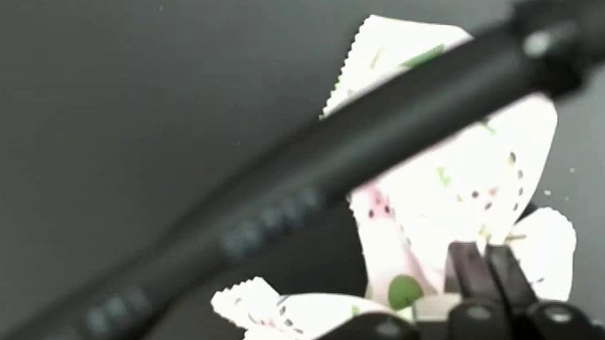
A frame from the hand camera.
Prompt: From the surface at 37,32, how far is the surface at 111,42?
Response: 2.6 cm.

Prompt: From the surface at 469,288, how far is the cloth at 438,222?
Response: 3.9 cm.

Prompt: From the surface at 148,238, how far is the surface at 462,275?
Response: 15.0 cm.

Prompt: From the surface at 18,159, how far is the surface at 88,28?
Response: 5.6 cm.

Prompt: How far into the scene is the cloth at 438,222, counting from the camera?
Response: 17.6 cm.

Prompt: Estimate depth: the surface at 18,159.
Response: 25.8 cm.

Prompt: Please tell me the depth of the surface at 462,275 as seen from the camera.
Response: 14.7 cm.

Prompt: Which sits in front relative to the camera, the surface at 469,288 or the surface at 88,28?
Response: The surface at 469,288.

